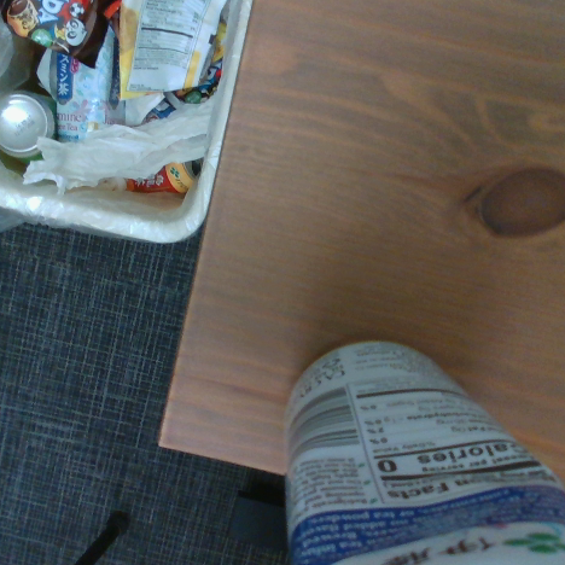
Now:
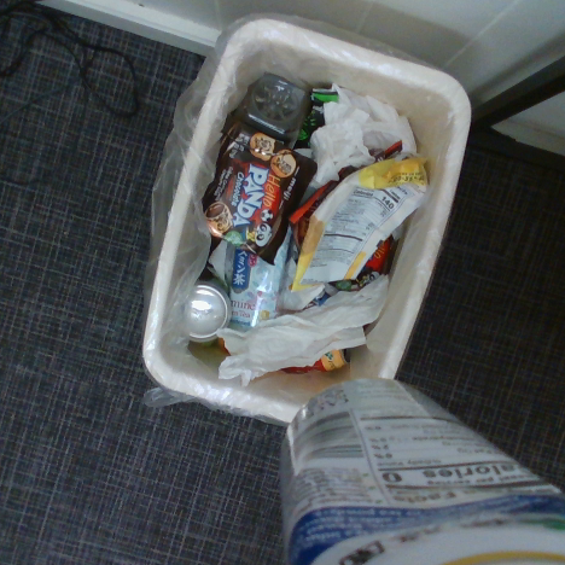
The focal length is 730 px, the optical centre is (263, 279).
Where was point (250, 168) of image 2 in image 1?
out of view
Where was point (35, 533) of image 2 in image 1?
out of view
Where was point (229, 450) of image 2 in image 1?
[142, 309]
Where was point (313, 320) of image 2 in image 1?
[149, 132]
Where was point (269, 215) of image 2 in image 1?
[80, 10]
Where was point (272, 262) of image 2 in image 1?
[93, 66]
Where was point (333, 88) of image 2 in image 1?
out of view
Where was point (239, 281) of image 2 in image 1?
[63, 91]
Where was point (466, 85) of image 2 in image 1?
out of view
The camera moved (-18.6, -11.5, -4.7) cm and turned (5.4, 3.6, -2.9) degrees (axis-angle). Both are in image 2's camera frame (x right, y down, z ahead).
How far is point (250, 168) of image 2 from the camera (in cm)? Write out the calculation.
Same point in image 1: out of view, so can't triangulate
Depth ≈ 65.8 cm
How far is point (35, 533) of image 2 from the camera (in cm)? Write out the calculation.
Same point in image 1: out of view, so can't triangulate
Depth ≈ 102.9 cm
